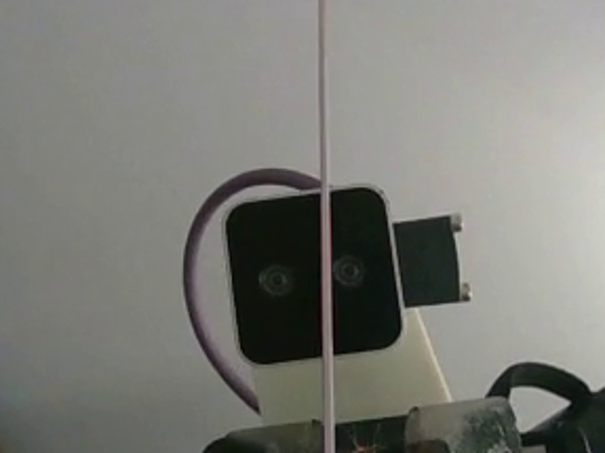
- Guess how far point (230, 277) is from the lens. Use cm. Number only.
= 20.3
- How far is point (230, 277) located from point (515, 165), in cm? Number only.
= 65.4
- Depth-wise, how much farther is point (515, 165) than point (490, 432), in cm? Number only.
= 65.2
